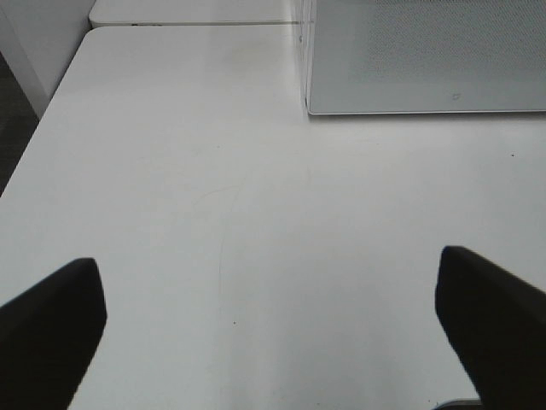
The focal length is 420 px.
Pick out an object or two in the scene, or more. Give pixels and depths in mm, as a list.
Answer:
- table (257, 171): 492 mm

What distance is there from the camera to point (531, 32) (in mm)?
439

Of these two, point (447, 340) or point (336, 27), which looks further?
point (336, 27)

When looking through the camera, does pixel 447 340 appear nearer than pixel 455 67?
Yes

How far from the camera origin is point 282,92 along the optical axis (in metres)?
0.583

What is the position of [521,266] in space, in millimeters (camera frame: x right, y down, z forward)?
(241, 77, 409)

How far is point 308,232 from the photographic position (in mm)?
437

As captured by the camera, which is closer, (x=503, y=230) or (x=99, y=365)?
(x=99, y=365)

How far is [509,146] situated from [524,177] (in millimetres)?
48

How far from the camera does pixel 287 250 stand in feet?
1.389

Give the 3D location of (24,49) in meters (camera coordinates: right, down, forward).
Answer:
(-0.314, -0.174, 0.540)

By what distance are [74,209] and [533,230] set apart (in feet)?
1.584

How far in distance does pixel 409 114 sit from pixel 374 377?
0.334 metres

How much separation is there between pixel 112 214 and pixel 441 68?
0.396 m

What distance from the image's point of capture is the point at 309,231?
17.23 inches

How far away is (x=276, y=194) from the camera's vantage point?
0.469 meters

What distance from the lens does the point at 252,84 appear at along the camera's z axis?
1.958ft

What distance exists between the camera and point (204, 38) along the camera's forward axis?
67.2cm
